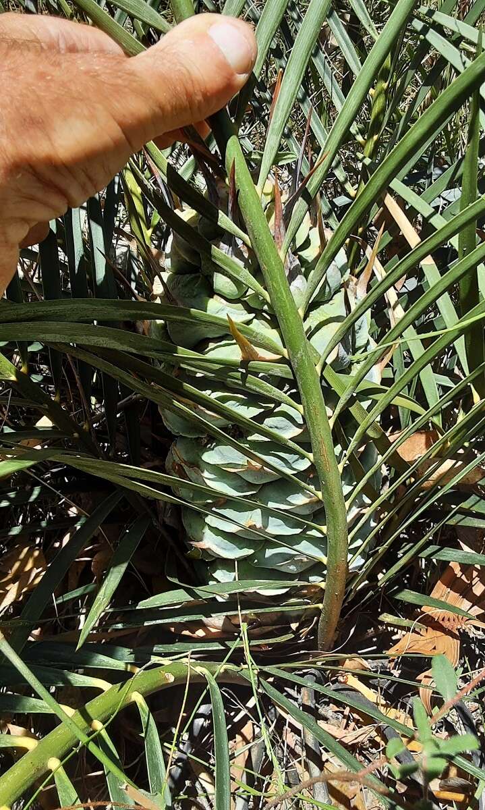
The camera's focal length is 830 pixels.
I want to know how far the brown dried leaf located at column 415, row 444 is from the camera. Roughly 19.8 in
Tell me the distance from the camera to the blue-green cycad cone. Roughly 17.5 in
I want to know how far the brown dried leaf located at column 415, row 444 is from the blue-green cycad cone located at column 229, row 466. Roughly 5.0 in
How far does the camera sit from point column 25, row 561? Roughly 22.8 in
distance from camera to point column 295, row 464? Roughly 17.2 in
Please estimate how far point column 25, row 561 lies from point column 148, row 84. Roughly 13.7 in
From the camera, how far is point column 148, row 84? Roughly 14.2 in
